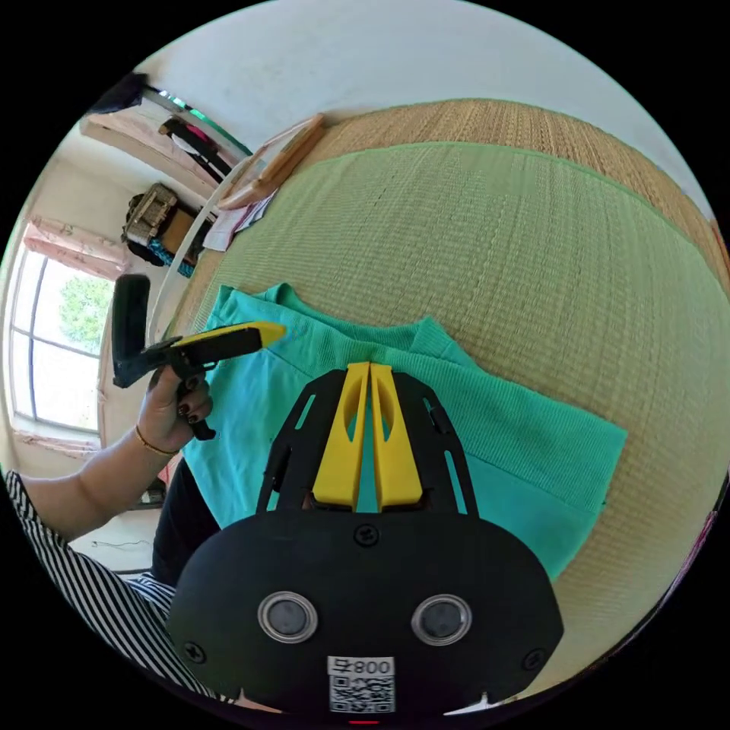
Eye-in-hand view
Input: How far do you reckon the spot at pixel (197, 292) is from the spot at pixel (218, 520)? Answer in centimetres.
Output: 72.8 cm.
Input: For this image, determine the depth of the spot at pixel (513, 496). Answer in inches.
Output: 5.8 in.
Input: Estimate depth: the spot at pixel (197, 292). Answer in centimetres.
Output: 59.7 cm.
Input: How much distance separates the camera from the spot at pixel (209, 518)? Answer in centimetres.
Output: 39.0 cm.
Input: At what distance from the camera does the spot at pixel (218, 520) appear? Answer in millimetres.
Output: 306 mm.
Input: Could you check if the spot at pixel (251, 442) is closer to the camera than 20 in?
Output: Yes.
